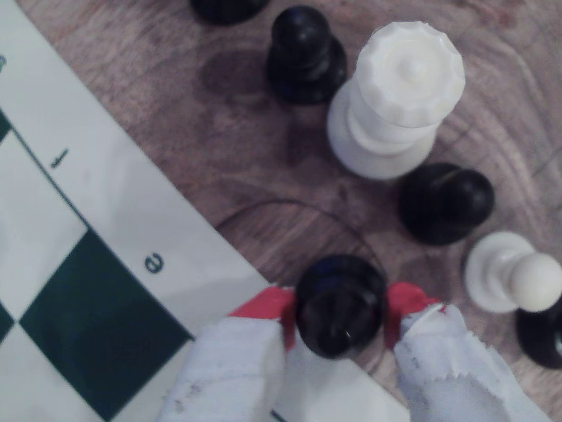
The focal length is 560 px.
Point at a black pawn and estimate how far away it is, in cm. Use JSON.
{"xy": [340, 310], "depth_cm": 10.4}
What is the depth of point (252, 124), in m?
0.130
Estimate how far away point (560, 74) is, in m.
0.131
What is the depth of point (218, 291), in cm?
12.6
